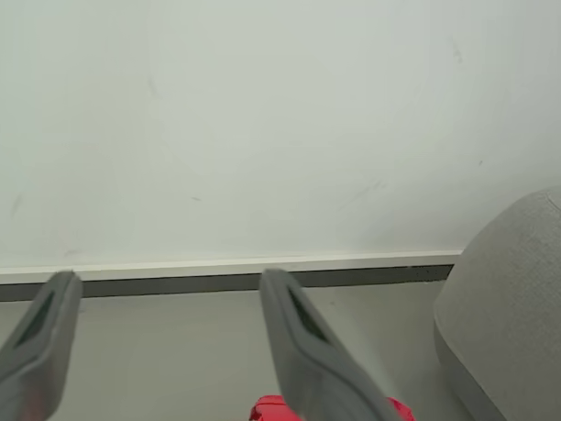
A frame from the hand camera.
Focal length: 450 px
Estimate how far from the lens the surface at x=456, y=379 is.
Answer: Somewhere near 68.1 cm.
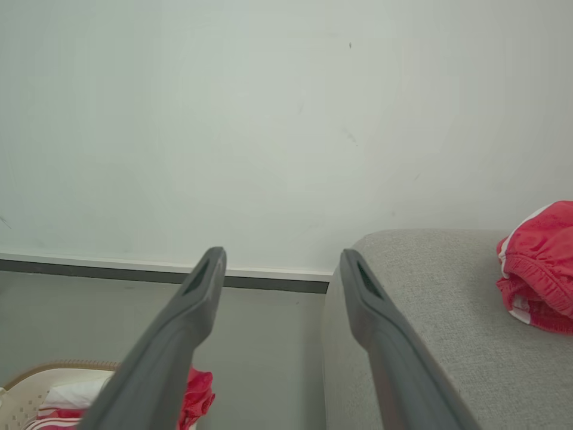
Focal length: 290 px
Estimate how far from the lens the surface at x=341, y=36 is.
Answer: Somewhere near 55.3 cm.
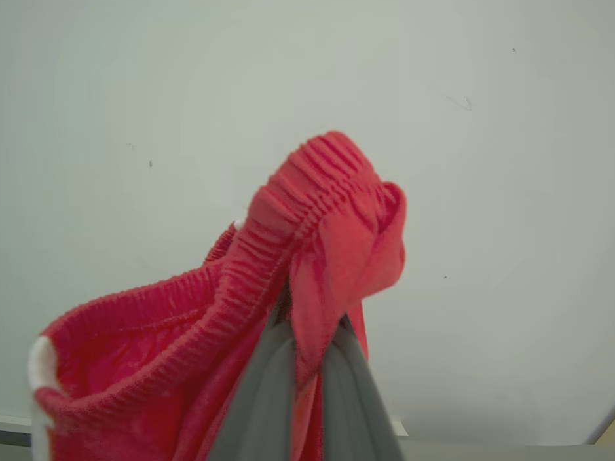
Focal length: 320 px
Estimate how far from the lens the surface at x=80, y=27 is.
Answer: Somewhere near 40.7 cm.
